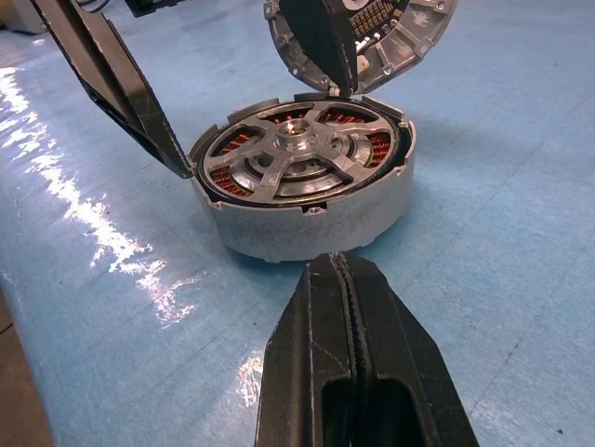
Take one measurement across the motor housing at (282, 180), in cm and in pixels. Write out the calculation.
True size ≈ 8.4 cm
Opposite edges: (200, 194), (414, 158)
Apparent size = √((414 - 200)² + (194 - 158)²) = 217 px
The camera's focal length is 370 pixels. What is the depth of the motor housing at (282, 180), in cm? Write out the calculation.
Distance = focal length × true size / apparent size = 370 × 8.4 / 217 = 14.3 cm
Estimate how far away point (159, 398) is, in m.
0.122
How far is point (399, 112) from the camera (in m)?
0.163
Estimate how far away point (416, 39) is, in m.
0.166
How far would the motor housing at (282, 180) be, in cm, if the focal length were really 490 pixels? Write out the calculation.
Distance = focal length × true size / apparent size = 490 × 8.4 / 217 = 19.0 cm
